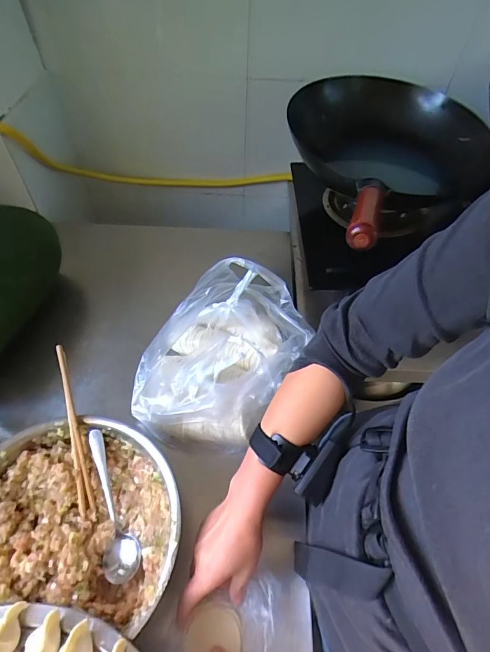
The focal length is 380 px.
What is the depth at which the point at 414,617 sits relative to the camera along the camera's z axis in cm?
28.3

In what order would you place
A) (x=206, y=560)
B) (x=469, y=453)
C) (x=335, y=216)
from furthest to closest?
(x=335, y=216) > (x=206, y=560) > (x=469, y=453)

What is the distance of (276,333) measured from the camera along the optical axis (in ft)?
2.00

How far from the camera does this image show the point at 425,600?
0.26m

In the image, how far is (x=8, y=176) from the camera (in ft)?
2.67

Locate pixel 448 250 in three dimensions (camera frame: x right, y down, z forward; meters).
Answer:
(0.156, -0.058, 0.295)

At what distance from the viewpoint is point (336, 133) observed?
2.826 feet

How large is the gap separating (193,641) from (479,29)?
1.28m

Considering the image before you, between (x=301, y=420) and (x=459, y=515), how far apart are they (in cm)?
18.4

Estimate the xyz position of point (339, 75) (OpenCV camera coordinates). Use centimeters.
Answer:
(20.2, -53.6, 82.2)

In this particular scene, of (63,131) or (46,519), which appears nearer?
(46,519)

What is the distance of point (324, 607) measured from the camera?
1.244 ft

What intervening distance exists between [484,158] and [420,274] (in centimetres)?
69.6

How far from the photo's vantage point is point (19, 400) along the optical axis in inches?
24.30

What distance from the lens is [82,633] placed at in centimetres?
34.8

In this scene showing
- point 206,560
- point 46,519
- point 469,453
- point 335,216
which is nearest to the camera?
point 469,453

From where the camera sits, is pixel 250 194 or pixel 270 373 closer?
pixel 270 373

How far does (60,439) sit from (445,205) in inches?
32.71

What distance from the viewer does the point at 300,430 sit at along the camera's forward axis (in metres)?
0.40

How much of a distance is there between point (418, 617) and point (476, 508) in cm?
11.7

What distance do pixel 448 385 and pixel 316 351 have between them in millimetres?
150

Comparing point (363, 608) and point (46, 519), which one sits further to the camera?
point (46, 519)

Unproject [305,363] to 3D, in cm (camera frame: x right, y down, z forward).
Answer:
(6.3, 3.9, 40.0)
